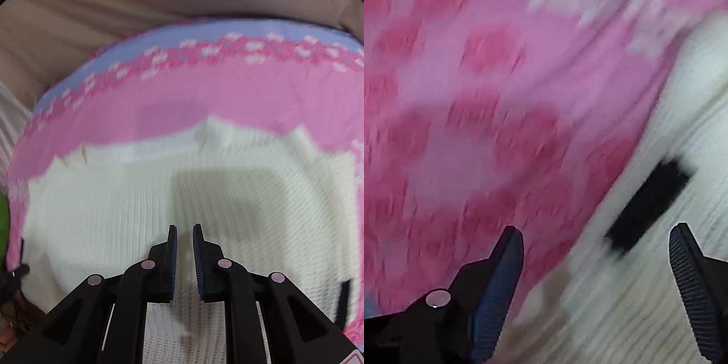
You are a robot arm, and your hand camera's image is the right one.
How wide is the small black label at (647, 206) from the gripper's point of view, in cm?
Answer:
about 1.7 cm
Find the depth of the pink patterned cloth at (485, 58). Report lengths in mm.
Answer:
about 190 mm
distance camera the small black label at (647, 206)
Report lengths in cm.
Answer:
about 16.3 cm
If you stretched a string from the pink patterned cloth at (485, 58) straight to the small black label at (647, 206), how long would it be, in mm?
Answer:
about 123 mm
